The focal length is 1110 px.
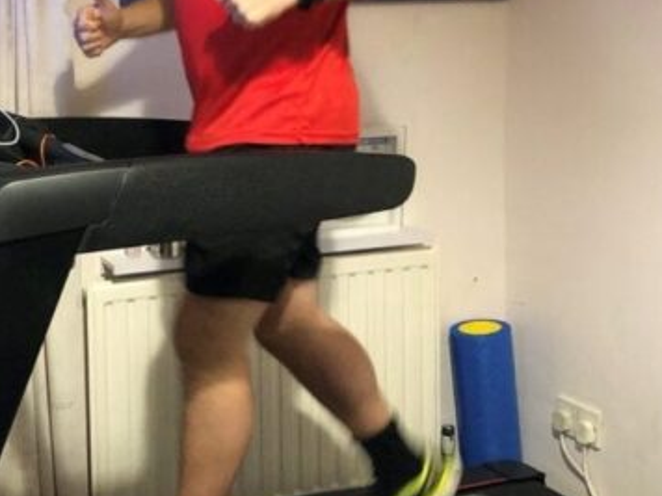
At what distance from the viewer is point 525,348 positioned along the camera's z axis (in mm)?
2671

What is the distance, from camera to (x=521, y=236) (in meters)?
2.65

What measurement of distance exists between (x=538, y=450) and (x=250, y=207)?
152 cm

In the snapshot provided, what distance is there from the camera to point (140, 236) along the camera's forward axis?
129 centimetres

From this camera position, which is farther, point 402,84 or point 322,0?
point 402,84

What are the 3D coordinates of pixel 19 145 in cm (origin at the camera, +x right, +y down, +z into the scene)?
(-45, -15, 157)

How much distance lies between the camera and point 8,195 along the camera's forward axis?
1190mm

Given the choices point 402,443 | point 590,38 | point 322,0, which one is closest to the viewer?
point 322,0

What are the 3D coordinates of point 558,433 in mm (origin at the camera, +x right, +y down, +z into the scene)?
(503, 410, 2565)

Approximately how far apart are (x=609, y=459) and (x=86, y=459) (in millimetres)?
1095

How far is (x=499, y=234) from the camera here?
2.70m

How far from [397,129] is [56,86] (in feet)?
2.52

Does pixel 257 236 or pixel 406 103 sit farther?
pixel 406 103

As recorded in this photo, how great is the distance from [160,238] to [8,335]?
0.69 feet

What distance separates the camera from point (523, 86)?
2.58m

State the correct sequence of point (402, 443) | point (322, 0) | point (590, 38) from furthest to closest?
point (590, 38) → point (402, 443) → point (322, 0)

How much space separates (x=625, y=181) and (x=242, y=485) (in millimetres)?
1018

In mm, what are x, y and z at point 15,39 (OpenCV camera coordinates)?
(-584, -385, 1988)

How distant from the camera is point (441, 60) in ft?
8.36

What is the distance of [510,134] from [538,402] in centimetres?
62

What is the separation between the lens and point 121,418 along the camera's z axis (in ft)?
7.19

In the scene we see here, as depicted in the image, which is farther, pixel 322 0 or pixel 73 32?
pixel 73 32

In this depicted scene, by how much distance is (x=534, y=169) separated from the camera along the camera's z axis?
2581 millimetres
